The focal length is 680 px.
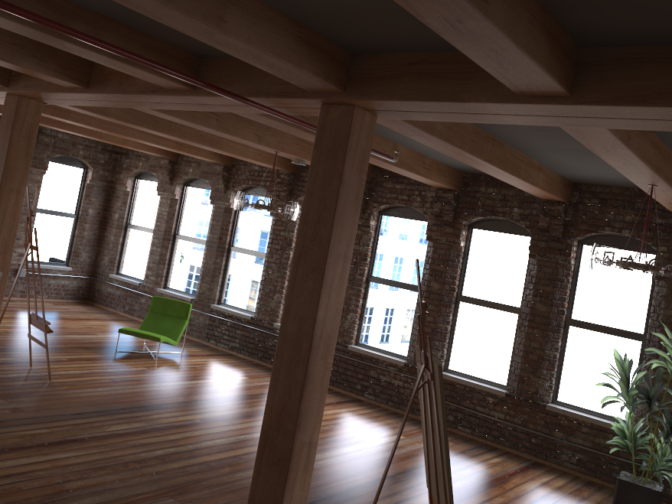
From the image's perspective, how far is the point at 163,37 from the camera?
481 centimetres

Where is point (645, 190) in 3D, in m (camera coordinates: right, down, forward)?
(2.83, -0.56, 6.28)

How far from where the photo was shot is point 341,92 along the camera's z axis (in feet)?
14.4

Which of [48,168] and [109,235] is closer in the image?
[48,168]

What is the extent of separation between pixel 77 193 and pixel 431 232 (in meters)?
7.67

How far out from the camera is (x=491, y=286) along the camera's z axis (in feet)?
29.8

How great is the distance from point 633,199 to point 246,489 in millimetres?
5396

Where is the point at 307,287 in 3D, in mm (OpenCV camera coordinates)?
(-194, 241, 4592)

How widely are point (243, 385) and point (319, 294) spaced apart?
5.18 m

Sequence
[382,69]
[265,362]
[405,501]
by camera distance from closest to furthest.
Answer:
[382,69]
[405,501]
[265,362]

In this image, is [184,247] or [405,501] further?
[184,247]

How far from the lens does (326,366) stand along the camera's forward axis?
4712 mm

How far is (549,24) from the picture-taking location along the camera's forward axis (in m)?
3.16

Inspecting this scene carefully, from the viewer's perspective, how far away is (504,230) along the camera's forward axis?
9025 millimetres

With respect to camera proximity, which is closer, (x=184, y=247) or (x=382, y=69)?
(x=382, y=69)

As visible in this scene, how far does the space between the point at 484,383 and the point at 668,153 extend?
4.29 metres

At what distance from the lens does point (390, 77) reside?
4213 mm

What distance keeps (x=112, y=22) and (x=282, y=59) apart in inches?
59.0

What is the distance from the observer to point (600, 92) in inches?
137

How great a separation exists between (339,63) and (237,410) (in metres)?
4.98

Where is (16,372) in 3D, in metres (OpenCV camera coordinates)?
(-3.69, 1.39, 7.83)

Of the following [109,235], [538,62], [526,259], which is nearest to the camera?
[538,62]

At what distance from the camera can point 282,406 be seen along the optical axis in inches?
182
